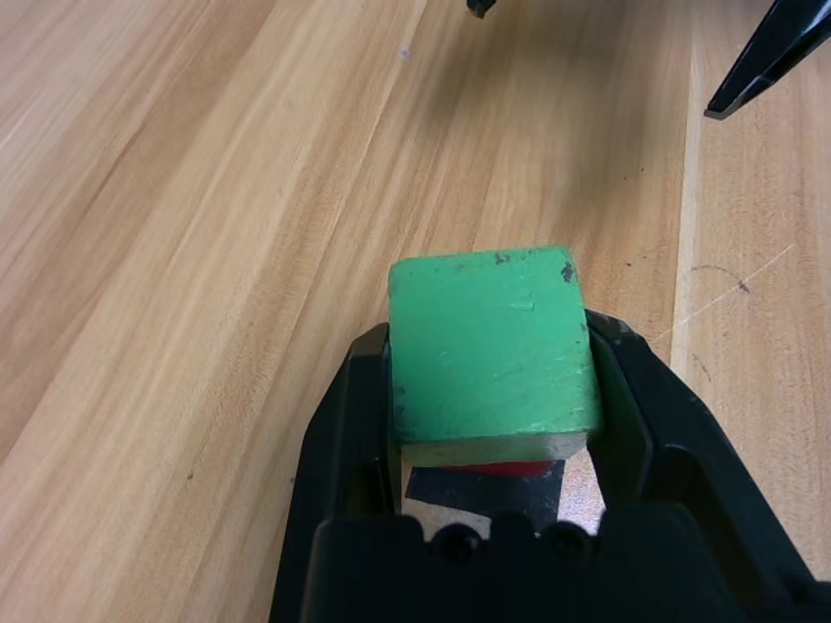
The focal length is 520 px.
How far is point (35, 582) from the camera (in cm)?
16.1
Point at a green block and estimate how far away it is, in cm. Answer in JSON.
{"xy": [495, 383], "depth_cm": 10.3}
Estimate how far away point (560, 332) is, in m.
0.106
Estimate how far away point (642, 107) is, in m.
0.240
